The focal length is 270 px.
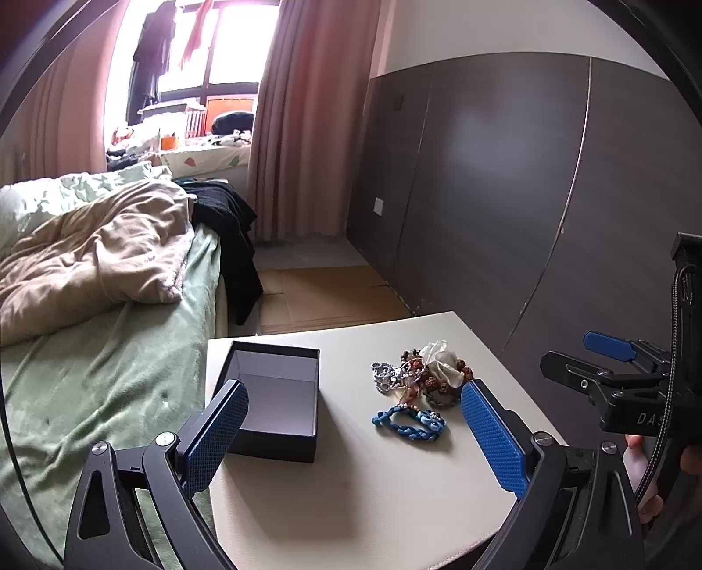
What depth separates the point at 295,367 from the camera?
1.043ft

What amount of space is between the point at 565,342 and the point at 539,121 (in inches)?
25.05

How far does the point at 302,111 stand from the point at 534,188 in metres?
1.343

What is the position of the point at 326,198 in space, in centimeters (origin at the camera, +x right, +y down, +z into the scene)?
(-17.4, -69.1, 165.6)

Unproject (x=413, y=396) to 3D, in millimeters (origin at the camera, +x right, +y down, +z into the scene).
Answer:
(81, 121, 339)

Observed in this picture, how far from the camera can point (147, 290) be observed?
0.372 m

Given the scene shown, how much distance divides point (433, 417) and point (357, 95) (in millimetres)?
1742

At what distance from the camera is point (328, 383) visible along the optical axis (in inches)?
13.34

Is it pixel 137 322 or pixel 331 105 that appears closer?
pixel 137 322

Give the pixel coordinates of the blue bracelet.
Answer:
(408, 422)

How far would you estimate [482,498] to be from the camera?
21.8 cm

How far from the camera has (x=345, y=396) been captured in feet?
1.070

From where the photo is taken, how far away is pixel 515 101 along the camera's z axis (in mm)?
549

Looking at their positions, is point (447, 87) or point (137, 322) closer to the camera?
point (137, 322)

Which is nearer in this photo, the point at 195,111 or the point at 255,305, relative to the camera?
the point at 255,305

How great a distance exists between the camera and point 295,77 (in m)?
1.104

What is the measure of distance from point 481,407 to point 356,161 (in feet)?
5.834

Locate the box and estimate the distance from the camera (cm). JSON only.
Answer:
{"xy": [273, 395], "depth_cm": 30.6}

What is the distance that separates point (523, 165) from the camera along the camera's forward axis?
1.998ft
